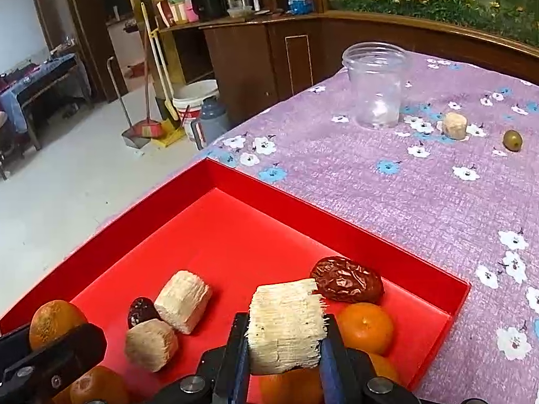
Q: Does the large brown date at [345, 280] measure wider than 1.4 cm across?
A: yes
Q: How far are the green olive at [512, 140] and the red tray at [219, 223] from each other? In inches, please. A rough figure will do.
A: 13 in
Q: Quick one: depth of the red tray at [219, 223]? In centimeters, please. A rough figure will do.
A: 26 cm
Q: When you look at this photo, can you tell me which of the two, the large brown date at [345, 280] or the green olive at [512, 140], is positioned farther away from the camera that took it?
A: the green olive
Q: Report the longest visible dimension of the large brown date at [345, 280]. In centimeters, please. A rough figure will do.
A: 4 cm
